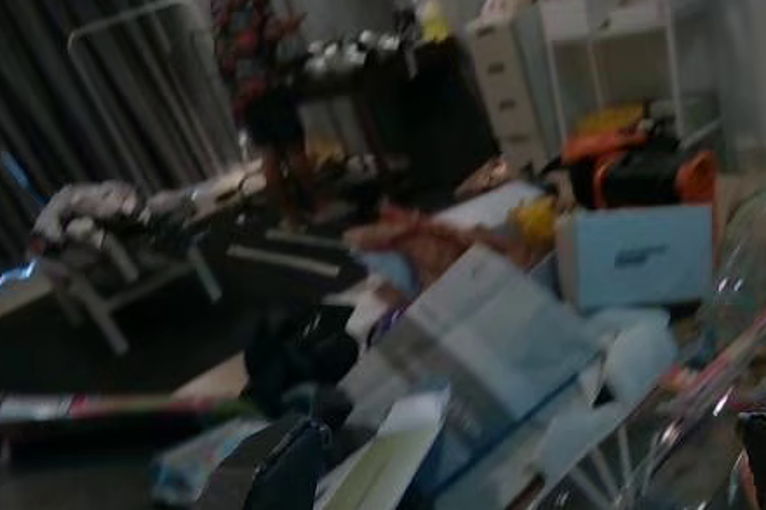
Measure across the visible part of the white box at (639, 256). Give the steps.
Real span ≈ 11.2 cm
Edge pixels: (557, 263), (710, 251)
Apparent span = sqrt((710 - 557)^2 + (263 - 251)^2) = 153 px
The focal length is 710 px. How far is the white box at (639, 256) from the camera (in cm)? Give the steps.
Distance from the camera = focal length * real span / apparent span = 710 * 11.2 / 153 = 52.0 cm
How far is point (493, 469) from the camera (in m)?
0.423
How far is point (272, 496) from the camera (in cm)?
8.3
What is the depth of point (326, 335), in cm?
55.5
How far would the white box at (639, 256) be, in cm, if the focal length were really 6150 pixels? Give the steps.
Distance from the camera = focal length * real span / apparent span = 6150 * 11.2 / 153 = 450.2 cm
